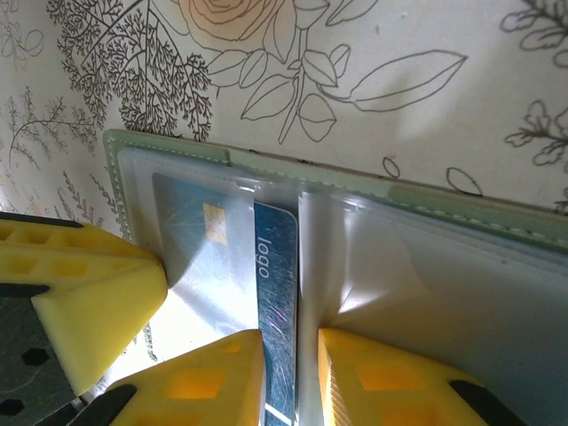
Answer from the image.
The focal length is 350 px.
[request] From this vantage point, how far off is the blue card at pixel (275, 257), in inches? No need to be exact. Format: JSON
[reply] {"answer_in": 3}
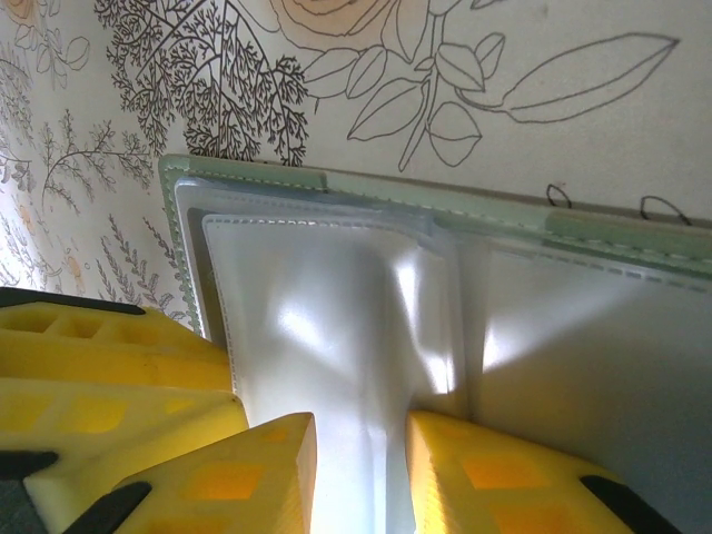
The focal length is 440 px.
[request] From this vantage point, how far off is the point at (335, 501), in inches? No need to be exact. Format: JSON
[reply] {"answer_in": 4}
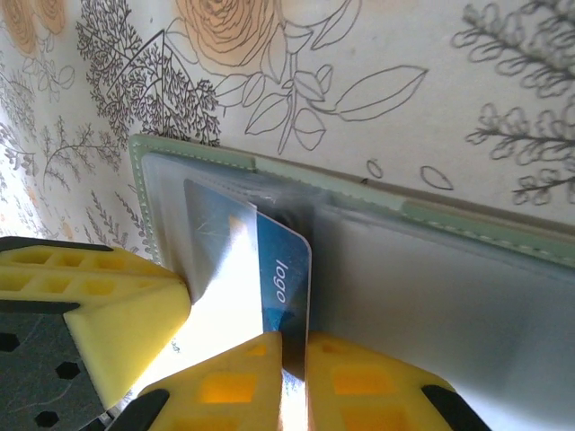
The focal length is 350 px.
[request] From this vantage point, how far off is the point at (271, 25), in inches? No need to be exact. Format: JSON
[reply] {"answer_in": 3}
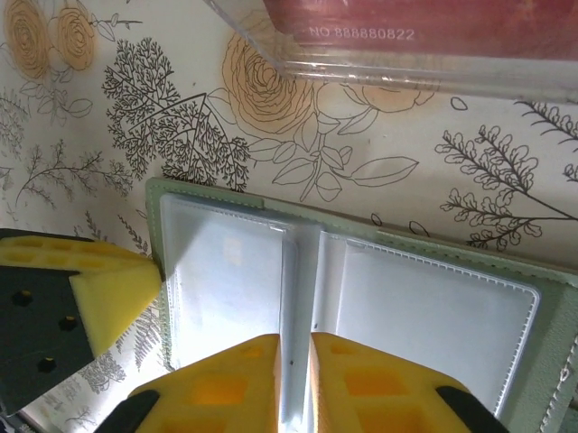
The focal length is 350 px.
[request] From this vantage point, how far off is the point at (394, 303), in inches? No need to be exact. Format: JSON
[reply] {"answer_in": 4}
